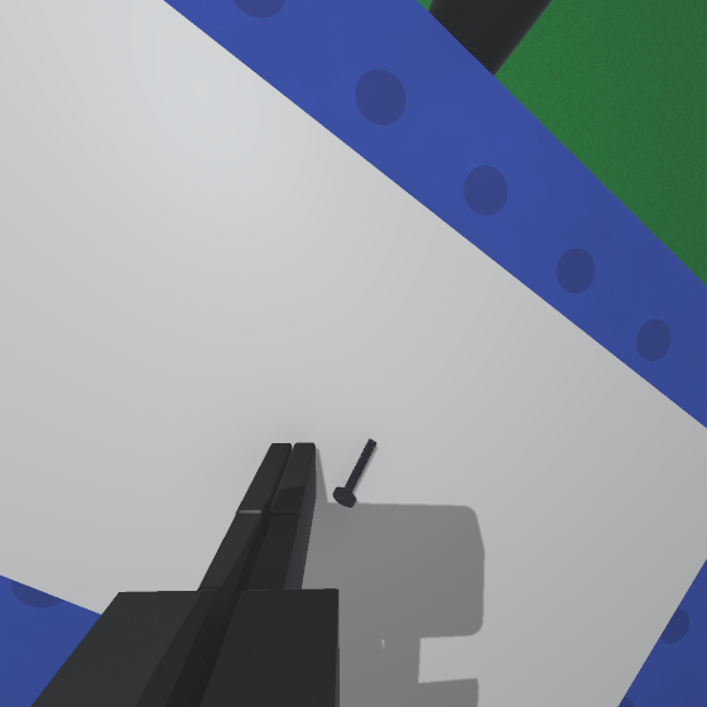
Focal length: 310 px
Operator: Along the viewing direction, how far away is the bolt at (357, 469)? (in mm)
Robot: Approx. 124 millimetres.
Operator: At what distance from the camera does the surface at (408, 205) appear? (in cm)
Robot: Approx. 12.5 centimetres.
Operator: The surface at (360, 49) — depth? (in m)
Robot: Approx. 0.118 metres.
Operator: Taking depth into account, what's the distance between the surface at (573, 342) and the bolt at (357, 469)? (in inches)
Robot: Approx. 4.4 inches.
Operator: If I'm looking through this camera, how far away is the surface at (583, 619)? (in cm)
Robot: Approx. 15.7 centimetres.
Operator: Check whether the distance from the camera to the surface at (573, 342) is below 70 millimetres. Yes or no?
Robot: No.
